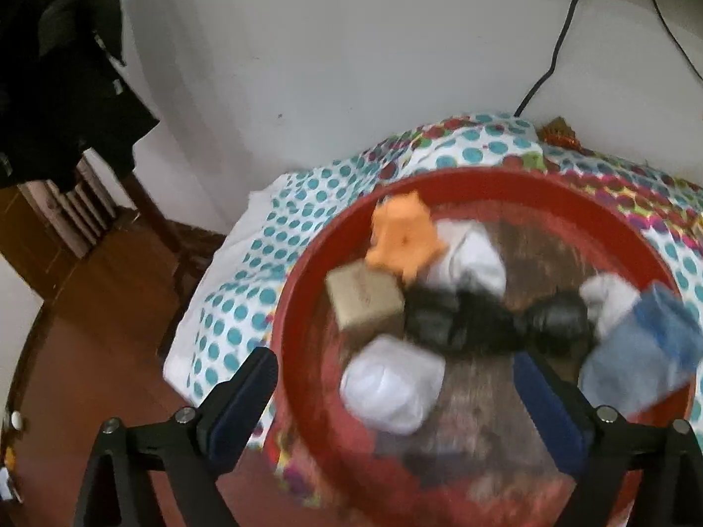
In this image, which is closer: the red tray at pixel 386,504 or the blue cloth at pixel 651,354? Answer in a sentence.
From the camera's viewpoint, the closer of the red tray at pixel 386,504 and the blue cloth at pixel 651,354 is the blue cloth.
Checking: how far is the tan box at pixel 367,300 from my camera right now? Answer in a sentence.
From the lens, the tan box at pixel 367,300 is about 19.6 cm away.
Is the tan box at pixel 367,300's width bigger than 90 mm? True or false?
False.
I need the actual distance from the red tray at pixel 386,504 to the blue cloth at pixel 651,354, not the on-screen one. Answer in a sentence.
The real-world distance between the red tray at pixel 386,504 and the blue cloth at pixel 651,354 is approximately 18.3 cm.
